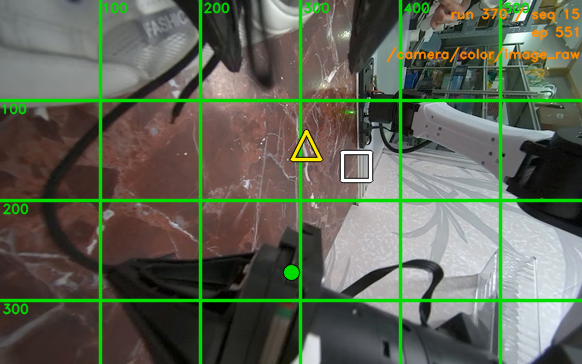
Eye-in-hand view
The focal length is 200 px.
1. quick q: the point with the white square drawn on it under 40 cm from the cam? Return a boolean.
false
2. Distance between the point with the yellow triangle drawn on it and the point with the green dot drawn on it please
26.4 cm
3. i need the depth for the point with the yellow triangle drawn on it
32.6 cm
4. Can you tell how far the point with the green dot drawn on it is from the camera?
7.6 cm
